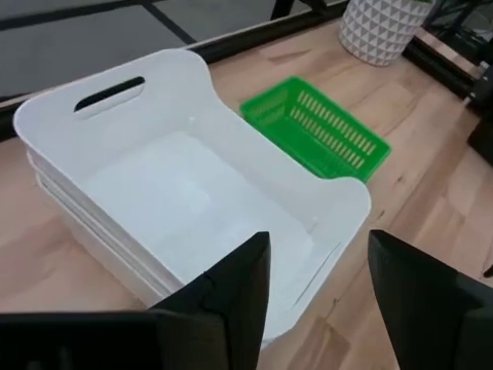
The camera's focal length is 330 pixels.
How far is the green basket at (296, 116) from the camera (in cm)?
39.7
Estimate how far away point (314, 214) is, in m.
0.279
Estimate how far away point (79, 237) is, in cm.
24.9
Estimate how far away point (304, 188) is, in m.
0.271
